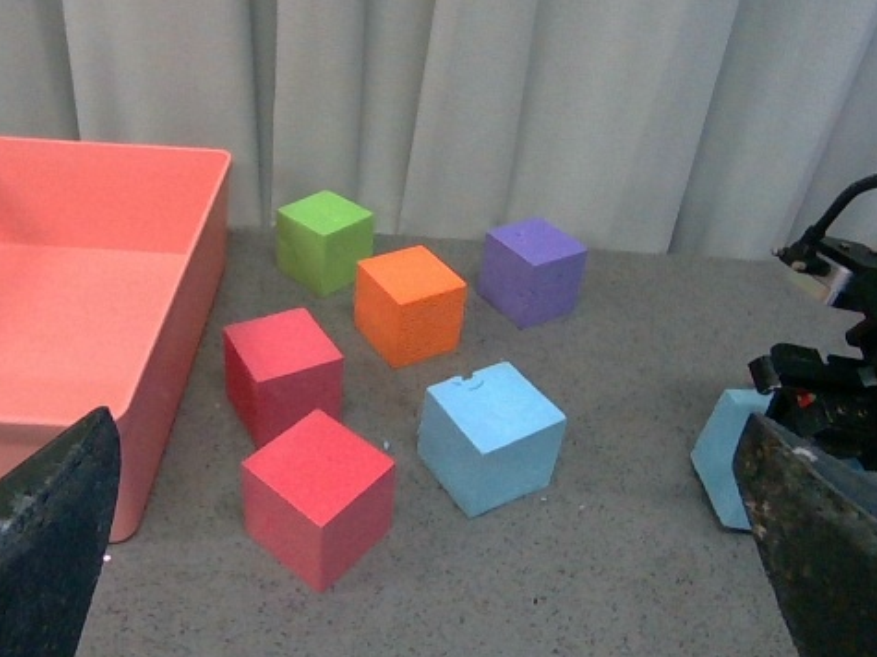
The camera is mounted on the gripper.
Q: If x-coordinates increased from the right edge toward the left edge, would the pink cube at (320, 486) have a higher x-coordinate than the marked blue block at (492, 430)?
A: yes
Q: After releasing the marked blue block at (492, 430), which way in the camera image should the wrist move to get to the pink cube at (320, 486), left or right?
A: left
